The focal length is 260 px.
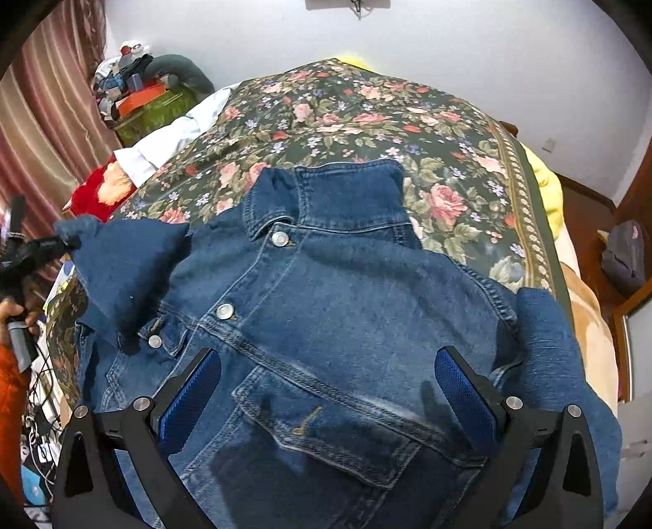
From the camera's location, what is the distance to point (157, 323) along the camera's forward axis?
0.25 metres

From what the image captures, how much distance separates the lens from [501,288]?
17.5cm

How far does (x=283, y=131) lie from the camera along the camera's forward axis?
46.2cm

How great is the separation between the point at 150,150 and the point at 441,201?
0.68 m

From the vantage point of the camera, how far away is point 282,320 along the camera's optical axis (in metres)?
0.21

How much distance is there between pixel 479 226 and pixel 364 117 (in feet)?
0.91

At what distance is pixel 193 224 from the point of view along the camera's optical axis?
14.10 inches

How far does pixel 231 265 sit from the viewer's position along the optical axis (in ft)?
0.88

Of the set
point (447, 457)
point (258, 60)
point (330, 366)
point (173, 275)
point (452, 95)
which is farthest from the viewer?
point (258, 60)

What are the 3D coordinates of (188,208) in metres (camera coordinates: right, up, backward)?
(-0.229, 0.095, -0.374)

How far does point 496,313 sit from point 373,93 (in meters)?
0.57

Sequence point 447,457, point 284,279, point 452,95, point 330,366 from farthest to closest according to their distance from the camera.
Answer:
point 452,95
point 284,279
point 330,366
point 447,457

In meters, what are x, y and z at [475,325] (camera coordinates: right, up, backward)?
(0.117, -0.047, -0.171)

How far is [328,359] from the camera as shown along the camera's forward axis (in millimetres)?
179

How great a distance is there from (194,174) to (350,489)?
507mm

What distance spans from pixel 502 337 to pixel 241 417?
0.690 feet

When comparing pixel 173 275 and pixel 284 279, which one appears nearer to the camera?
pixel 284 279

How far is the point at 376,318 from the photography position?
19.5 cm

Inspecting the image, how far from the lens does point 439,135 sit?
1.141 ft

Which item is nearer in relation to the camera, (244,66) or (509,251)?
(509,251)

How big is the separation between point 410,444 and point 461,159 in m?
0.35

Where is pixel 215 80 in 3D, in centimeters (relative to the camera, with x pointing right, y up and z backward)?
(-71.0, 119.8, -120.5)

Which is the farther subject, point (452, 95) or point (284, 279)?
point (452, 95)
